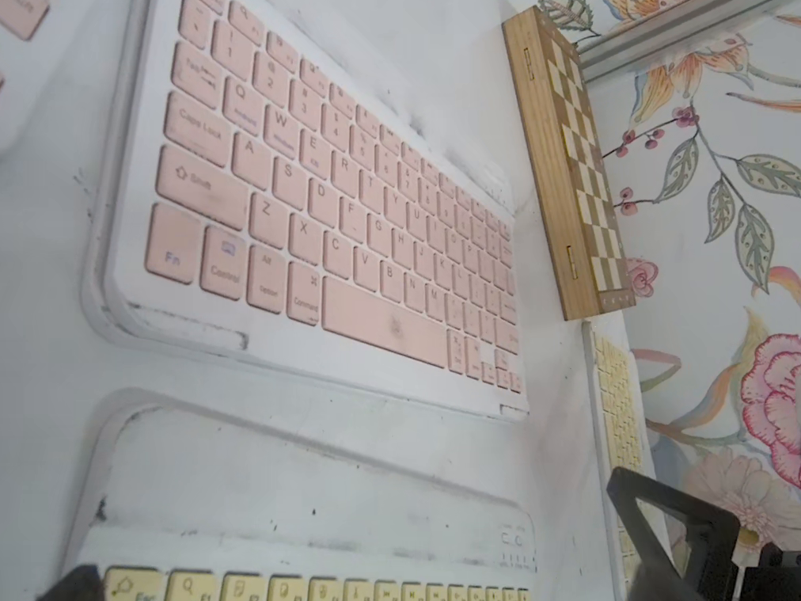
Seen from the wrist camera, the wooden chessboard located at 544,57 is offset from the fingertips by 14 centimetres right.
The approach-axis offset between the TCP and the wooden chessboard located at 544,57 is 40 centimetres.
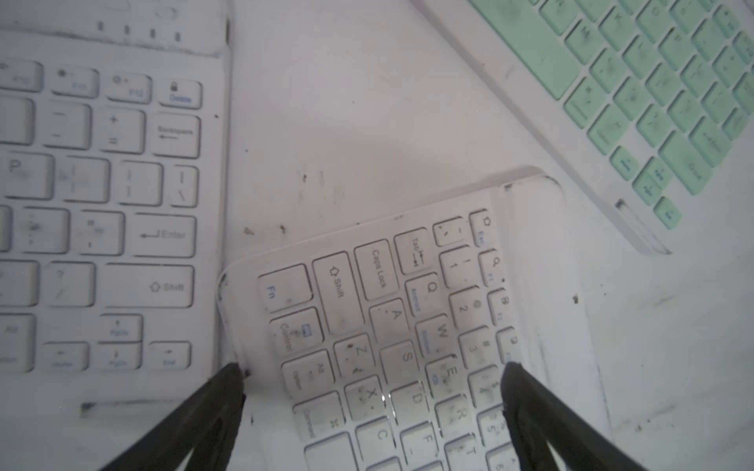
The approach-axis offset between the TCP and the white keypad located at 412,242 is 3 centimetres.
